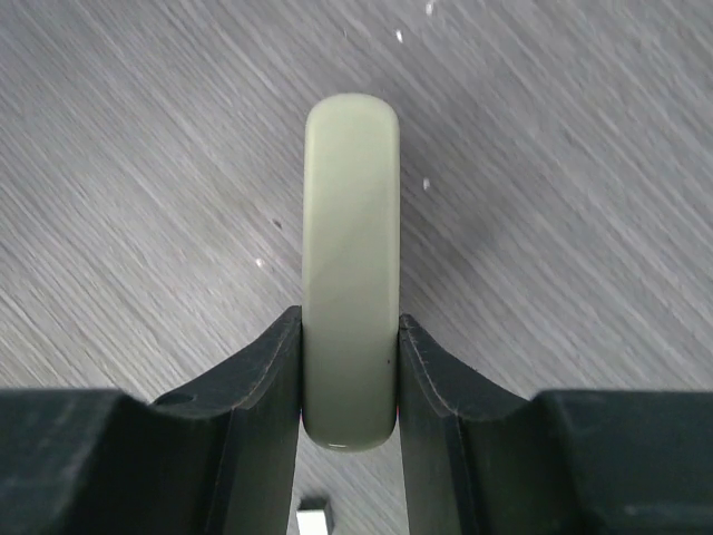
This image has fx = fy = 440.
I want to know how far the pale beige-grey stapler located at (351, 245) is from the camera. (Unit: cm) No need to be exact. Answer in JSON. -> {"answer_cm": 12}
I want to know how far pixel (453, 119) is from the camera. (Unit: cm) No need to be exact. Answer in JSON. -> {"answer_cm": 16}
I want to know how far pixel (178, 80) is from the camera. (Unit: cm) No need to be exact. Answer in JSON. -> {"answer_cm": 17}
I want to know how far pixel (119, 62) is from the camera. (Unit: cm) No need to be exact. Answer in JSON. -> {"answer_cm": 18}
